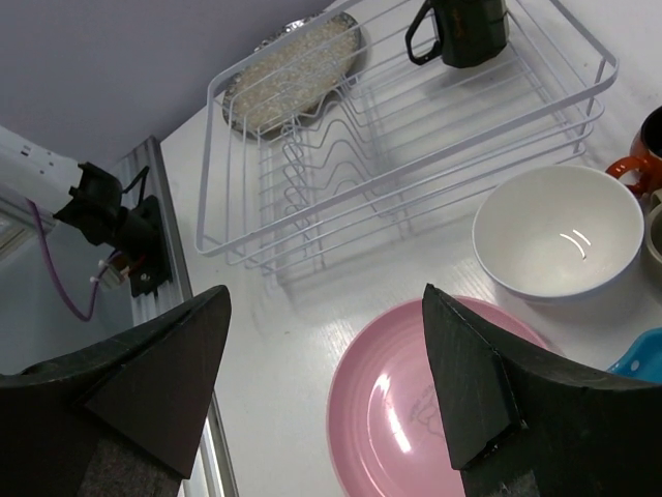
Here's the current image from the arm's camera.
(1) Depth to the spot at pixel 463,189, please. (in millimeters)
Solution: It's 441 mm away.
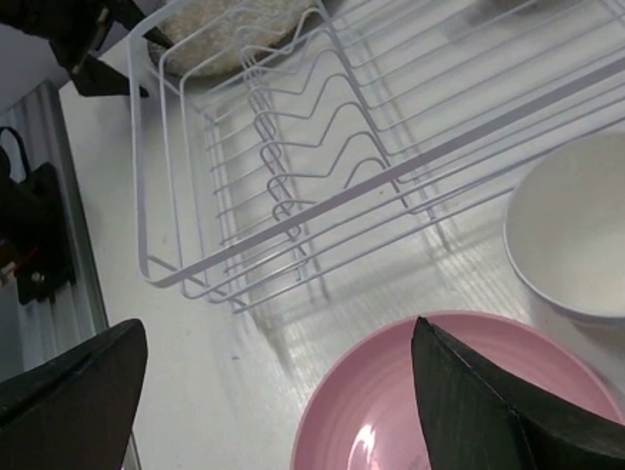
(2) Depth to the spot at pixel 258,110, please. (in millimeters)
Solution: It's 584 mm away.
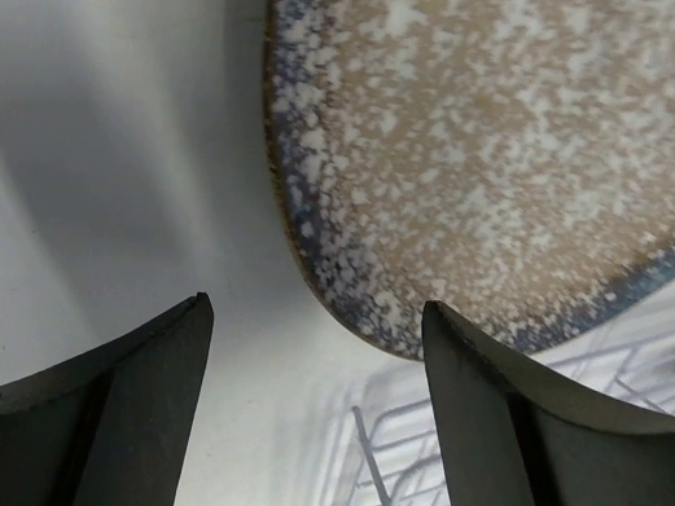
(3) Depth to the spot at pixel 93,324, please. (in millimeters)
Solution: It's 157 mm away.
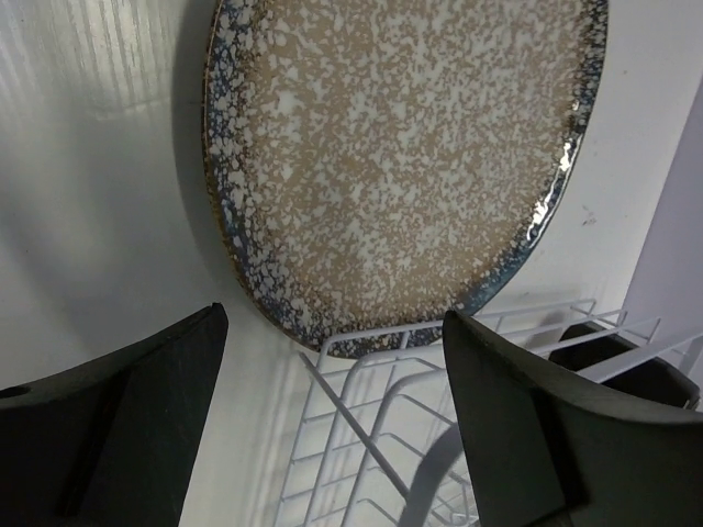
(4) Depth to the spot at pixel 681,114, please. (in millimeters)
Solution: It's 458 mm away.
